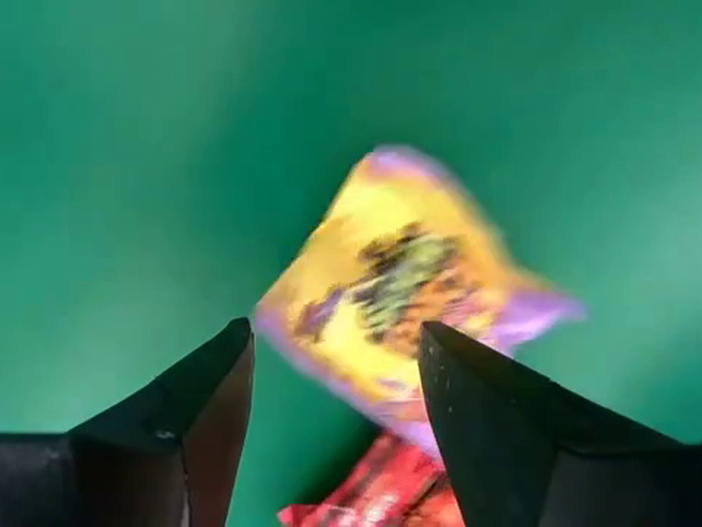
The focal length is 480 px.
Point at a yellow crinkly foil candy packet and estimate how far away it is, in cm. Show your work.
Position in the image: (404, 264)
Endpoints: (325, 382), (484, 222)
Size in the image = √((484 − 325)² + (382 − 222)²) = 226 px
Physical size ≈ 6.9 cm
Depth = focal length × physical size / size in the image = 480 × 6.9 / 226 = 14.7 cm
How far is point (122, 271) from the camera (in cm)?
15.2
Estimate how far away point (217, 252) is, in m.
0.150
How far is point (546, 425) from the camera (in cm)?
6.2
